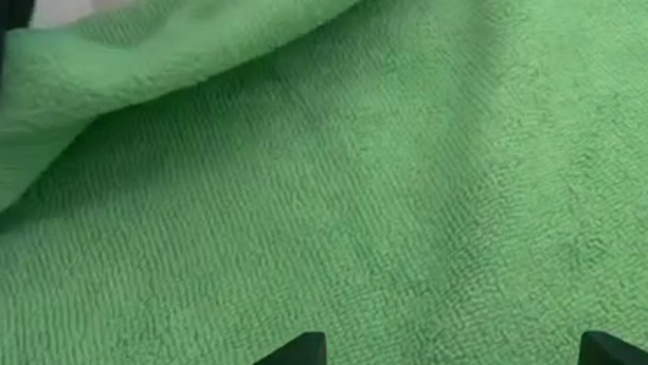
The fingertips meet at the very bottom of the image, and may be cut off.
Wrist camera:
Is the gripper currently to the right of the green microfiber towel at pixel (480,158), so that it must move left? Answer: no
What depth would a depth sensor at the camera report for the green microfiber towel at pixel (480,158), in inches? Answer: 6.8
How much up or down, in tool terms, separates the jaws' aim from the green microfiber towel at pixel (480,158), in inches? Answer: 0.9 up
